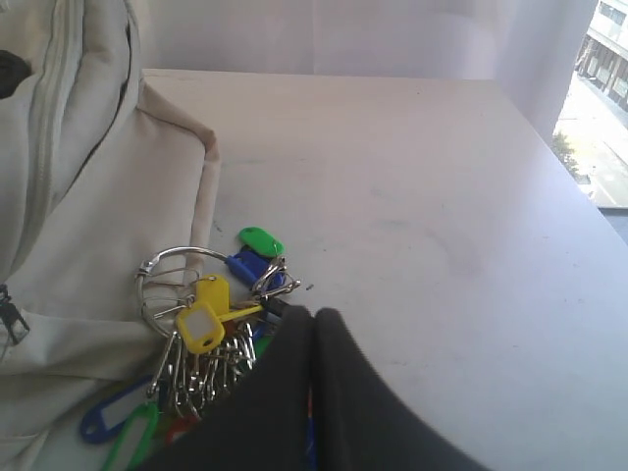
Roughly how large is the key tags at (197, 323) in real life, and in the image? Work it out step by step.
Real span ≈ 2.8 cm
Edges: (190, 308), (210, 349)
Span in pixels = √((210 - 190)² + (349 - 308)²) = 46 px
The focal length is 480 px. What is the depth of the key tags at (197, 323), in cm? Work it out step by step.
Distance from the camera = focal length · real span / span in pixels = 480 · 2.8 / 46 = 29.2 cm
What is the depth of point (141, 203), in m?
0.357
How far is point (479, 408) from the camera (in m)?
0.279
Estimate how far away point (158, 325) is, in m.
0.284
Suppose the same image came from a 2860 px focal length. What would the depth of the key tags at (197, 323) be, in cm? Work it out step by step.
Distance from the camera = focal length · real span / span in pixels = 2860 · 2.8 / 46 = 174.1 cm
